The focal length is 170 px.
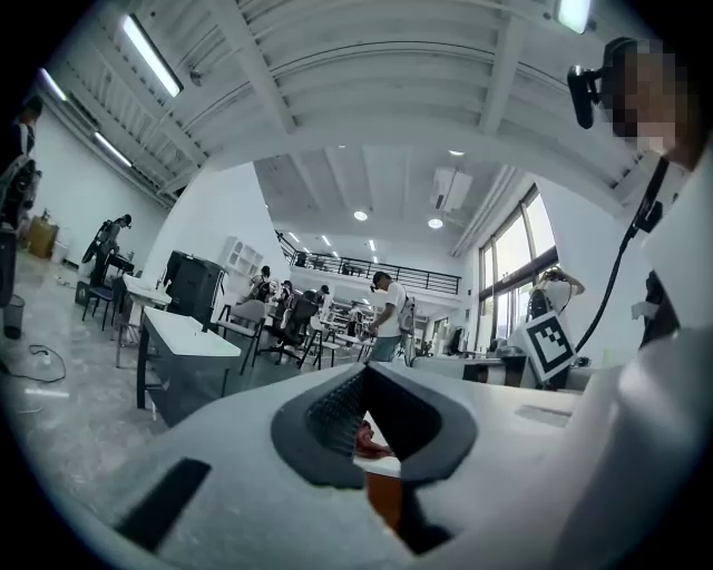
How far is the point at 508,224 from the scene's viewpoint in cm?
368.6

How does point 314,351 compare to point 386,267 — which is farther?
point 386,267

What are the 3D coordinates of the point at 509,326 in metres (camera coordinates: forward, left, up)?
(3.134, -3.484, -1.119)

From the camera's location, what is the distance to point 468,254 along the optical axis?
5.831 meters

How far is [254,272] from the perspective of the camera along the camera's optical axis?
12.377ft

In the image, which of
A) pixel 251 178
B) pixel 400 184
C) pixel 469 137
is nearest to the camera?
pixel 469 137

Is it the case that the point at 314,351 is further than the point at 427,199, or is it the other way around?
the point at 427,199

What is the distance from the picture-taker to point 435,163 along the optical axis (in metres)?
3.966

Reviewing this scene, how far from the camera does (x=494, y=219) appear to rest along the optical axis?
3.935m

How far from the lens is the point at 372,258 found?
7.232 metres

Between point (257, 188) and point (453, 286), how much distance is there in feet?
23.177

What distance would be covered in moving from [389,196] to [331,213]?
264.5 cm

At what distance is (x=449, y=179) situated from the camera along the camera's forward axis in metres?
3.905

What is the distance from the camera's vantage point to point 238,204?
2.953 metres

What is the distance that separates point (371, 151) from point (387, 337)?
16.517ft

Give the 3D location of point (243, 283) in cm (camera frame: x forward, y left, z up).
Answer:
(345.8, 274.1, -9.4)

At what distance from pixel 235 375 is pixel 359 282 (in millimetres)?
5226
